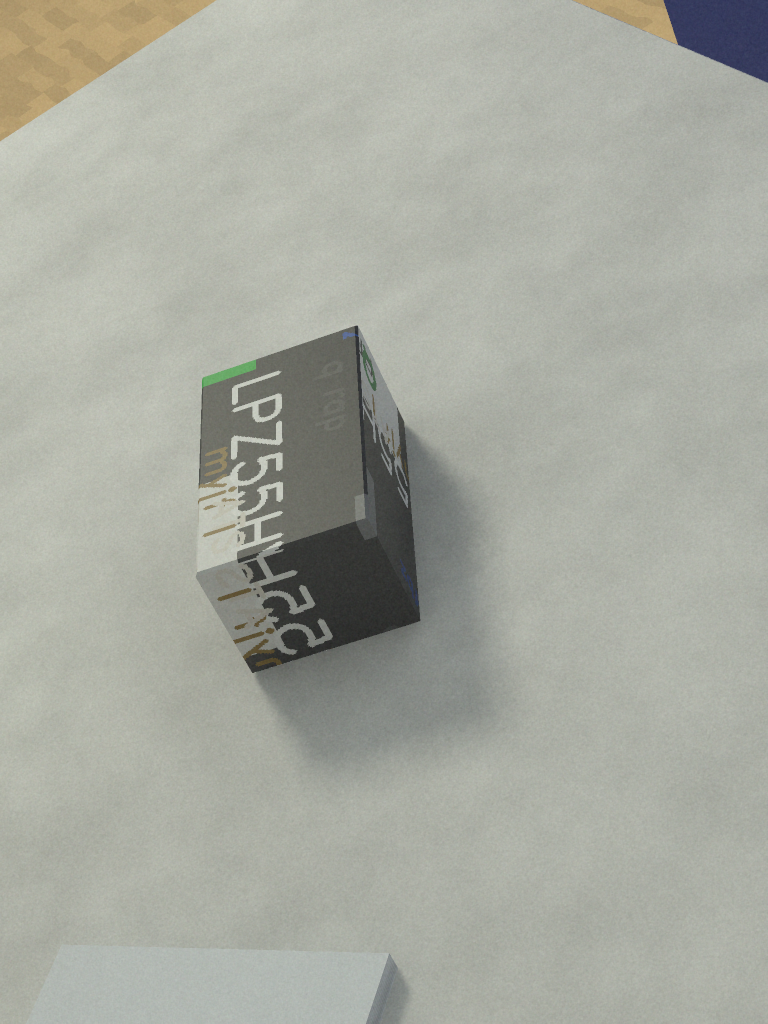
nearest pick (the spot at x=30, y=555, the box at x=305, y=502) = box at x=305, y=502
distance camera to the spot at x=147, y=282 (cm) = 78.9
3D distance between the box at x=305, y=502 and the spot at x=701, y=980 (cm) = 17.6
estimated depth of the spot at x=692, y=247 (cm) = 68.5
